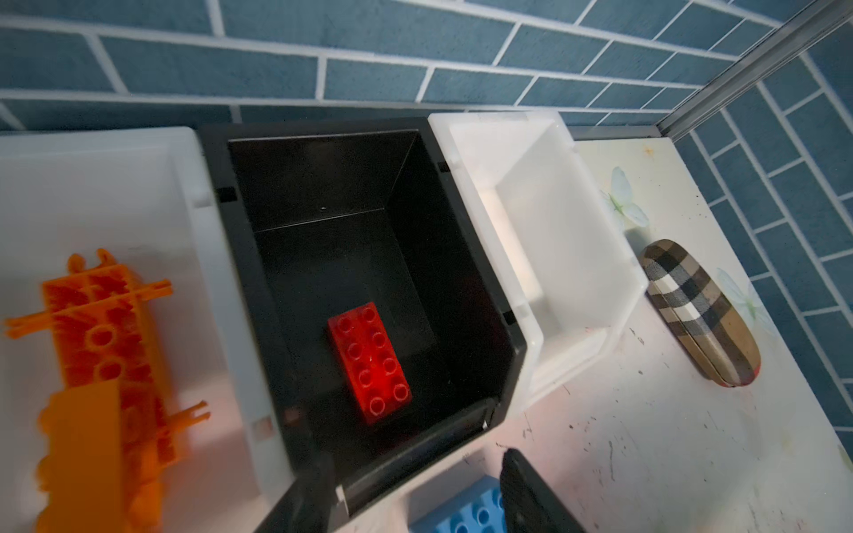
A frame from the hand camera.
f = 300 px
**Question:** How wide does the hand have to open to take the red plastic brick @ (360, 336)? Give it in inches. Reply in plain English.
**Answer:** The breadth of the red plastic brick @ (360, 336) is about 1.2 inches.

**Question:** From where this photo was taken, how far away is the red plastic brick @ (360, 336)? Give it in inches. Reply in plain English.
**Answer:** The red plastic brick @ (360, 336) has a depth from the camera of 7.3 inches.

